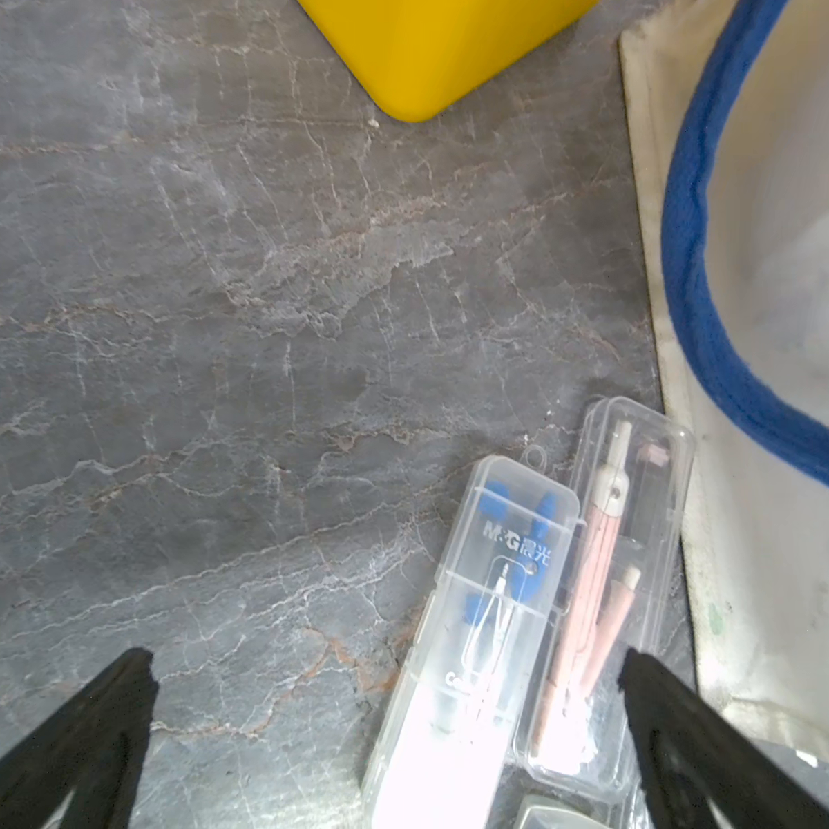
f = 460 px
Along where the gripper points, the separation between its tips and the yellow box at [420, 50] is 5.6 in.
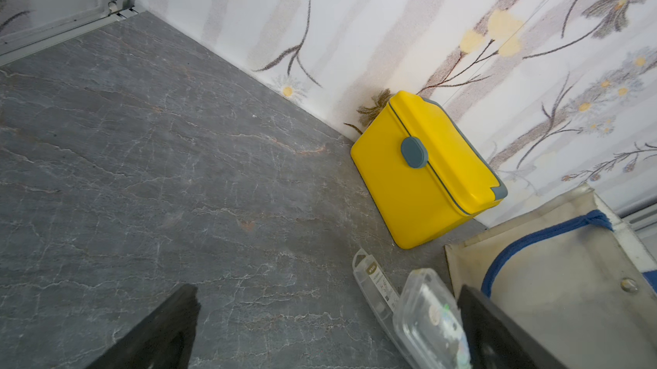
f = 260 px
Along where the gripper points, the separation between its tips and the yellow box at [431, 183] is 9.9 in.
